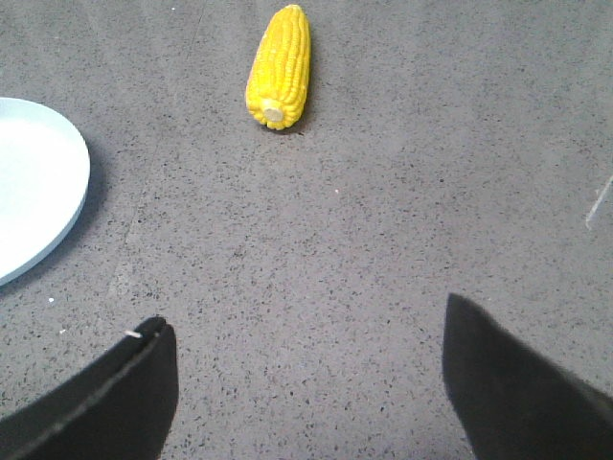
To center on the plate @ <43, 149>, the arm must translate left.
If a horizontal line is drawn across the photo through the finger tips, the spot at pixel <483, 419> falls below it.
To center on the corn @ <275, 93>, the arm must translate left.
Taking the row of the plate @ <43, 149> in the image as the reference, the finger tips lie below it.
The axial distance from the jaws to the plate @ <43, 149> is 0.299 meters.
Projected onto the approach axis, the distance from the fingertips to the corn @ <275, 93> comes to 0.301 meters.
